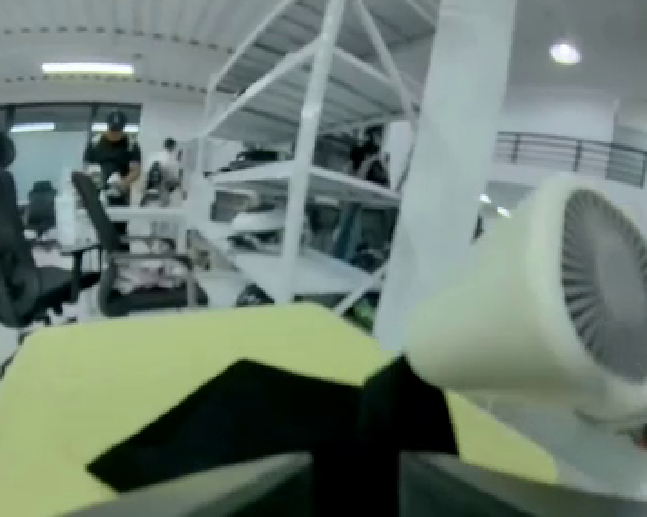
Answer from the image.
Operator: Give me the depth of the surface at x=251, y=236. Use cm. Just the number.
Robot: 143.4
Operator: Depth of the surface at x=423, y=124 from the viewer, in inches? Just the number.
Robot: 39.7
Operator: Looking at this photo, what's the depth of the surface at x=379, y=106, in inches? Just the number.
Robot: 49.7
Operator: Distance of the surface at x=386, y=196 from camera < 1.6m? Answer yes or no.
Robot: Yes
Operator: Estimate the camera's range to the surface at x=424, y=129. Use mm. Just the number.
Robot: 1003
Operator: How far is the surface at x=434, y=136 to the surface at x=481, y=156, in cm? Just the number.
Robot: 20.3
